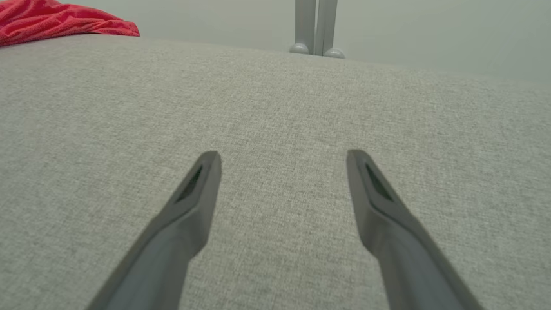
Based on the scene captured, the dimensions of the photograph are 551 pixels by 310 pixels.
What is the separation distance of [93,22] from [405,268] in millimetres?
470

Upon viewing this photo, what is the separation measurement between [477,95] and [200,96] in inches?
8.78

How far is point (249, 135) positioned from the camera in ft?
0.682

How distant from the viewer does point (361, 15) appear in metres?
0.542

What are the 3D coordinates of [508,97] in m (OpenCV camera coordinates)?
(0.189, -0.047, 0.254)

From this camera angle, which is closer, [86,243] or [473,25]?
[86,243]

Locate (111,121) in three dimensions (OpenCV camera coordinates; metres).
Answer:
(-0.116, -0.024, 0.221)

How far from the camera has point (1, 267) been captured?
145mm

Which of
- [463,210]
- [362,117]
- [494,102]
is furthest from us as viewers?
[494,102]

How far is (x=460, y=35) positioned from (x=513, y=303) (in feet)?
1.670

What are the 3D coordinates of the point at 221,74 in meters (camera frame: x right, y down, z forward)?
(-0.048, -0.071, 0.277)

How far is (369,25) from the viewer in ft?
1.801

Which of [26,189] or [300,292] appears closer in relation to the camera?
[300,292]

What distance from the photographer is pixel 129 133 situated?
0.211m

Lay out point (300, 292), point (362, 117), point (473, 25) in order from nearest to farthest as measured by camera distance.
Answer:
point (300, 292) → point (362, 117) → point (473, 25)

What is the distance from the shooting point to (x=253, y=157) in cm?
19.2

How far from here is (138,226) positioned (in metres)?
0.159

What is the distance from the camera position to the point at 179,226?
3.06 inches

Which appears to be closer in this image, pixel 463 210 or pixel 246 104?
pixel 463 210

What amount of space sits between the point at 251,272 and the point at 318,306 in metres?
0.031

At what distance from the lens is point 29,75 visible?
27.8 cm

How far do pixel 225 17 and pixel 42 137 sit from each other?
49.7cm

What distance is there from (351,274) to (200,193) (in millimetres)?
87
